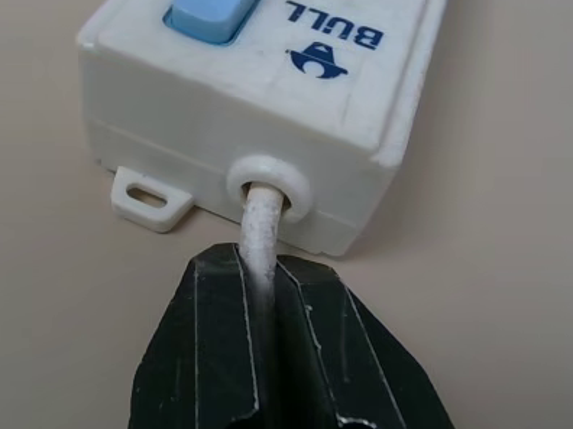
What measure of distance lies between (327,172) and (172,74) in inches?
1.22

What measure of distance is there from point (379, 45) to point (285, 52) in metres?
0.019

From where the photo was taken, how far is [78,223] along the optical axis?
4.59 inches

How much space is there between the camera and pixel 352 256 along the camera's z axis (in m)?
0.131

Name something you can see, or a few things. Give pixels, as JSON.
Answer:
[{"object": "cable", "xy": [256, 244]}]

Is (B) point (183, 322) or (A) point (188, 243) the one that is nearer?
(B) point (183, 322)

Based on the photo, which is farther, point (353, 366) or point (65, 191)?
point (65, 191)

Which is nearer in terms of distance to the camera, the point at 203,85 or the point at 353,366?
the point at 353,366

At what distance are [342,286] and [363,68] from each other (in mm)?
42

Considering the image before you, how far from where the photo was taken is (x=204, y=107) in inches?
3.80

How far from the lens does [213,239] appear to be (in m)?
0.118

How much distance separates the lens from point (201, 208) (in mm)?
120

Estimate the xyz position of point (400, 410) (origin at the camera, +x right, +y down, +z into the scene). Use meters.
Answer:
(0.012, 0.022, 0.065)

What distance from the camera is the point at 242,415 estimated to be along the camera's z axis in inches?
2.38

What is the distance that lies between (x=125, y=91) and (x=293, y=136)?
0.101 feet

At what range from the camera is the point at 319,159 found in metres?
0.098

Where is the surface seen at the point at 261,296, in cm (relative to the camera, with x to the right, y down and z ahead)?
(-0.4, 1.3, 9.0)

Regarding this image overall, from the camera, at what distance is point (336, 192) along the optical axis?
102 millimetres
